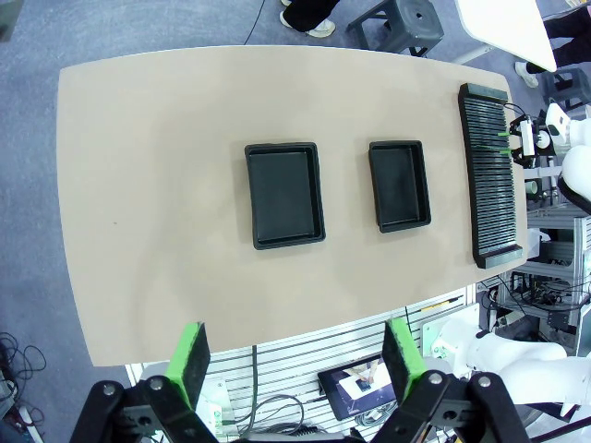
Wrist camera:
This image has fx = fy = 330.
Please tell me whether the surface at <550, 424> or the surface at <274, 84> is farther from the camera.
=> the surface at <550, 424>
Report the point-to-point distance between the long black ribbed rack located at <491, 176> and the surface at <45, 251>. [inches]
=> 68.6 in
